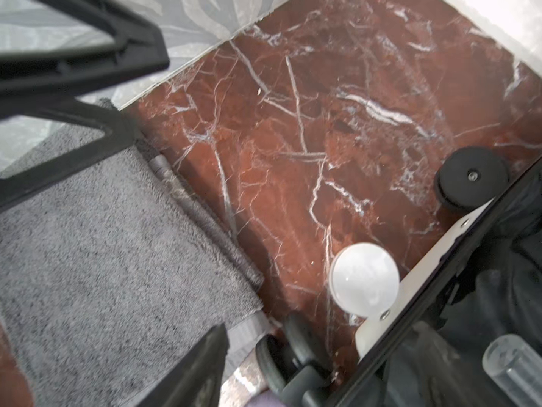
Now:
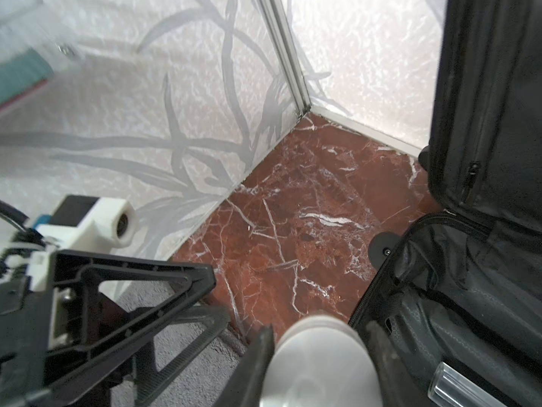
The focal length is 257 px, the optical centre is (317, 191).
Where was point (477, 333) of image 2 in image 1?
out of view
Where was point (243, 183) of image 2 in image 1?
[258, 24]
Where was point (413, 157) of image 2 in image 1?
[517, 57]
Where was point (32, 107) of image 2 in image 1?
out of view
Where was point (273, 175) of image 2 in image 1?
[306, 25]
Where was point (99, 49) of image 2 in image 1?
out of view
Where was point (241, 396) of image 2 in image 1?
on the gripper
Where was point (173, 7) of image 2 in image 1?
out of view
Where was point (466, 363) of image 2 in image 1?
out of view
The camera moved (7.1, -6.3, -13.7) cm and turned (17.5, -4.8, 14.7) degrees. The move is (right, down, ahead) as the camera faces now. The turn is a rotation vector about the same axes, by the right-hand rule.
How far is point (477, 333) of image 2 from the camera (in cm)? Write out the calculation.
Same point in image 1: out of view, so can't triangulate
Depth ≈ 30.9 cm
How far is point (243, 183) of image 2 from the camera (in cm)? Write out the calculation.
Same point in image 1: (258, 24)
Lens distortion: small, but non-square pixels can throw off triangulation
Depth ≈ 56.6 cm
